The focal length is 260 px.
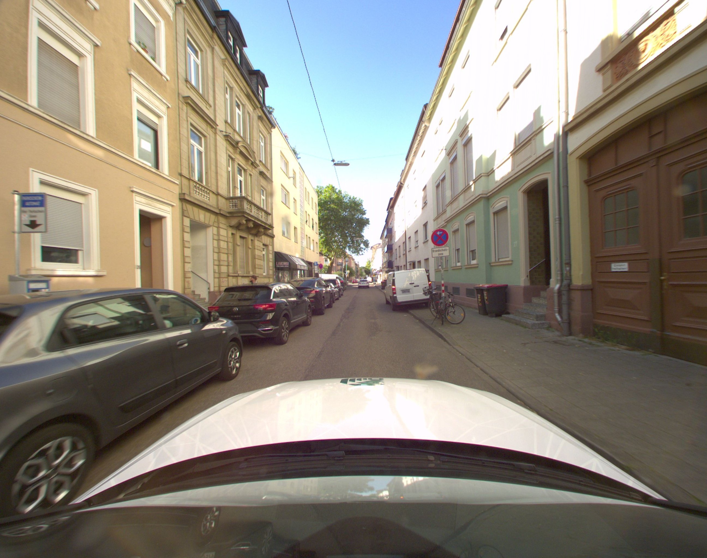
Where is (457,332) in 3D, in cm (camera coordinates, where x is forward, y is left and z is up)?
(680, -255, -140)

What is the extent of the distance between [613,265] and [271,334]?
7.24 m

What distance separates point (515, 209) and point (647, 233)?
3991 mm

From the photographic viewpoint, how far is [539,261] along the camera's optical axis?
26.2 ft

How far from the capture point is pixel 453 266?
44.3ft

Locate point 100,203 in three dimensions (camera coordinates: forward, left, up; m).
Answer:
(6.87, 6.70, 1.89)

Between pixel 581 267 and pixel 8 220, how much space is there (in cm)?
1169

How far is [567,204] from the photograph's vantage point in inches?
239

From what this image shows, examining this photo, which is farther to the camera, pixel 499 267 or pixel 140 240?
pixel 499 267

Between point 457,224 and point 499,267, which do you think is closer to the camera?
point 499,267

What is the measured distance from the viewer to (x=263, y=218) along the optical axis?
15.1m

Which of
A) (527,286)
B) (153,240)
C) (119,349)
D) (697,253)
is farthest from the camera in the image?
(153,240)

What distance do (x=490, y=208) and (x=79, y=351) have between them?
11.1 metres

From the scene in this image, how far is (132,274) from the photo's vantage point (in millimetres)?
7736

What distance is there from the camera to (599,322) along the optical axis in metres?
5.54

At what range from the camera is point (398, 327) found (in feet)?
27.2

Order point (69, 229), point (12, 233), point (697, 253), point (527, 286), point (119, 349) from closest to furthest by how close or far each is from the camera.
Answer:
point (119, 349) → point (697, 253) → point (12, 233) → point (69, 229) → point (527, 286)

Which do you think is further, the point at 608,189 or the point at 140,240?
the point at 140,240

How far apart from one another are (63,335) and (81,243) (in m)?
6.56

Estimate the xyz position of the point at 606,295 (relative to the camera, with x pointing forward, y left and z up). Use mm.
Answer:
(5433, -5087, -365)

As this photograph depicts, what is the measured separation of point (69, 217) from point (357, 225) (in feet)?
176

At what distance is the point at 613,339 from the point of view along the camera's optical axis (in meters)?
5.16

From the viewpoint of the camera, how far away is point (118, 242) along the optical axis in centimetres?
734
